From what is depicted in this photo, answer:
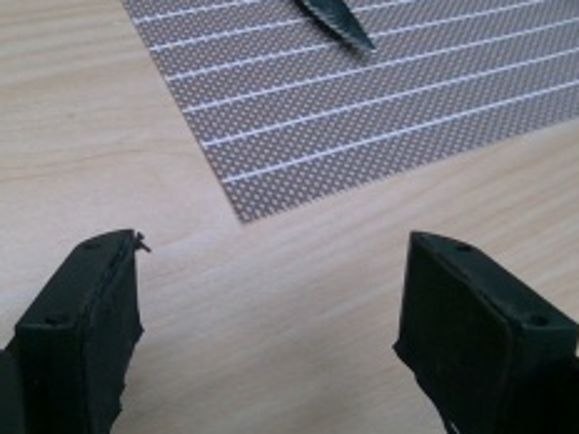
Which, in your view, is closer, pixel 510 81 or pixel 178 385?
pixel 178 385

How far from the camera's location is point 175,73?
15.6cm

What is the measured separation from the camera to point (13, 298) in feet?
0.363

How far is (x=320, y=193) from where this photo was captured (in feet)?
0.474

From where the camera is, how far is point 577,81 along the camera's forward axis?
0.194 metres

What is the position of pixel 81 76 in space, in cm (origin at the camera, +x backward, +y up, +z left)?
(-14.8, 4.0, 5.8)

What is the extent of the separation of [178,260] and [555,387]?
3.16 inches

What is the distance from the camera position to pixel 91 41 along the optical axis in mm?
156

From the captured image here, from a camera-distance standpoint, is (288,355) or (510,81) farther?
(510,81)

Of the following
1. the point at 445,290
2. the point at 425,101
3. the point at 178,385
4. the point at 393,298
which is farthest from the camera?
the point at 425,101

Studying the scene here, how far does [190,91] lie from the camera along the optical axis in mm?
154

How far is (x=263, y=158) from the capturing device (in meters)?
0.146

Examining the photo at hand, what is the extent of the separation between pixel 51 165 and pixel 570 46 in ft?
0.588

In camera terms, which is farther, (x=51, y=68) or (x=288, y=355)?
(x=51, y=68)

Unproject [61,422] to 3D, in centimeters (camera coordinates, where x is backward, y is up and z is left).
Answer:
(-6.7, -2.7, 3.0)

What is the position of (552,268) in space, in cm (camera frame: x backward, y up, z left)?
(-14.9, -1.4, -6.8)

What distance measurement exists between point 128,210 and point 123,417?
0.162 ft

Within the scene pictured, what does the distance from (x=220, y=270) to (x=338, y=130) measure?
5.7 centimetres

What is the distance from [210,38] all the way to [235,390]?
0.352ft

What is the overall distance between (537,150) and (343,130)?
0.198ft

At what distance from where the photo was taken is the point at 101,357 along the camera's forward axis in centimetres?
7.3

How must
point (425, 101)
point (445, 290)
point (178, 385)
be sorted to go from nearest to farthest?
point (445, 290)
point (178, 385)
point (425, 101)

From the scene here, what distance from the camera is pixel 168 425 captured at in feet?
0.344
